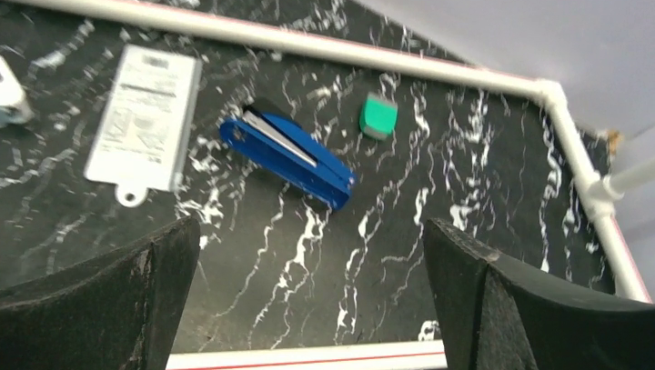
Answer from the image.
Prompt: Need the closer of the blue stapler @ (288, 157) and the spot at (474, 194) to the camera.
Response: The blue stapler @ (288, 157).

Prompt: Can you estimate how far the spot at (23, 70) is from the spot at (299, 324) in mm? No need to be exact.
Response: 369 mm.

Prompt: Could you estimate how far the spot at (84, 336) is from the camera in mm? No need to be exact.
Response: 79 mm.

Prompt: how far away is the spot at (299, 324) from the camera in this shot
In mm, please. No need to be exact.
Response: 362 mm.

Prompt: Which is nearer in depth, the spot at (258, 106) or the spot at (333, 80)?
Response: The spot at (258, 106).

